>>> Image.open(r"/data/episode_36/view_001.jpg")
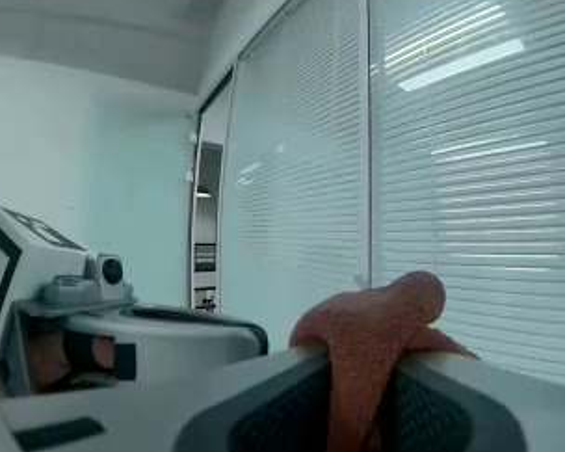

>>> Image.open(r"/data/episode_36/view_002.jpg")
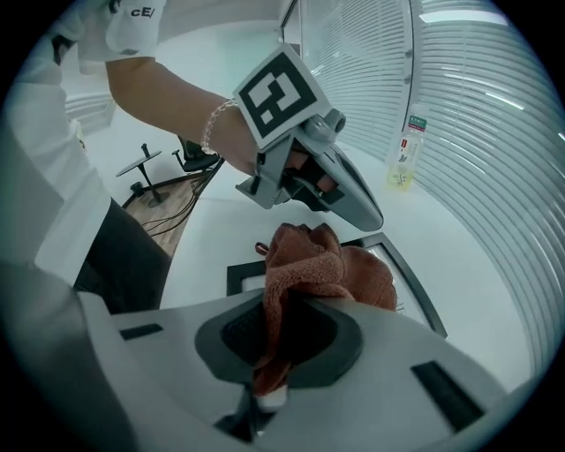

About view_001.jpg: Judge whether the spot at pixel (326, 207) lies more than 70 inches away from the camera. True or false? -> False
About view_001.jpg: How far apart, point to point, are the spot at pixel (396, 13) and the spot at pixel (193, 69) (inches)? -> The spot at pixel (193, 69) lies at a distance from the spot at pixel (396, 13) of about 85.9 inches.
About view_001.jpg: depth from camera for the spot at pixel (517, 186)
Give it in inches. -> The estimated depth of the spot at pixel (517, 186) from the camera is 14.2 inches.
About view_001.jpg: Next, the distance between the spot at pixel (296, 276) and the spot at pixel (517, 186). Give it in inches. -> From the spot at pixel (296, 276) to the spot at pixel (517, 186) it is 27.6 inches.
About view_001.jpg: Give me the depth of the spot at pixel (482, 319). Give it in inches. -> The camera sees the spot at pixel (482, 319) at a depth of 16.3 inches.
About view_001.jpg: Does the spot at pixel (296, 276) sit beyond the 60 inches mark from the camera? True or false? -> False
